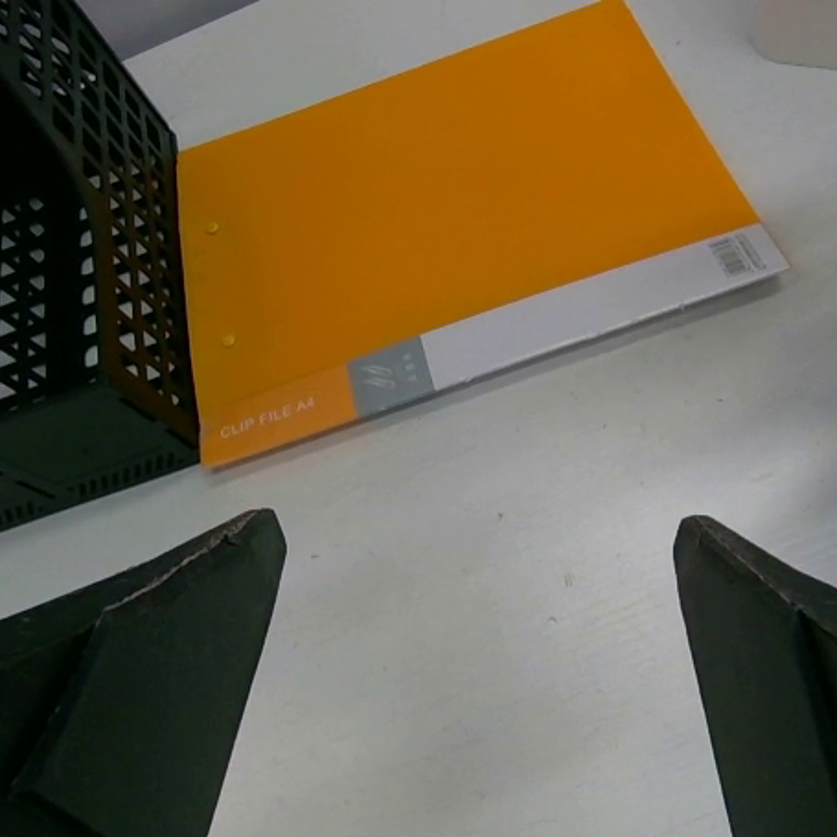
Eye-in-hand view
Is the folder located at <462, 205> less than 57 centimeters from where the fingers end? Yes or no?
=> Yes
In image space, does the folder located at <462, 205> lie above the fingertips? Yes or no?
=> Yes
